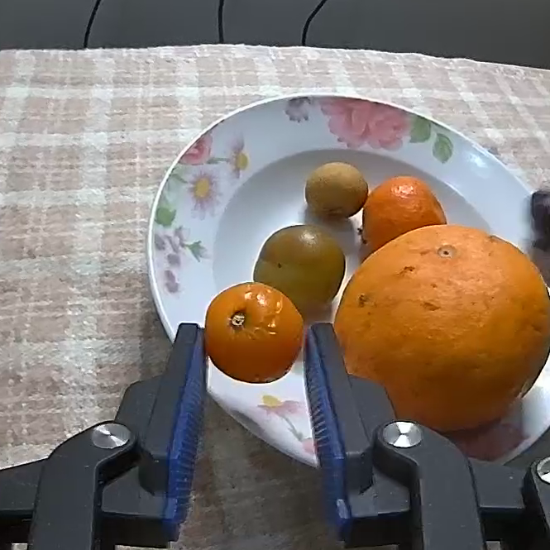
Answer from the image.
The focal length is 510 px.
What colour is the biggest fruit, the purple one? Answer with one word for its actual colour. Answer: Orange
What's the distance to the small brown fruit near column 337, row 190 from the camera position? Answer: approximately 0.211 metres
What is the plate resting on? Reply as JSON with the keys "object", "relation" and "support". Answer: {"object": "plate", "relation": "on", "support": "checked cloth"}
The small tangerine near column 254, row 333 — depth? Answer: approximately 0.109 metres
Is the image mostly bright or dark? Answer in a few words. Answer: Mostly bright
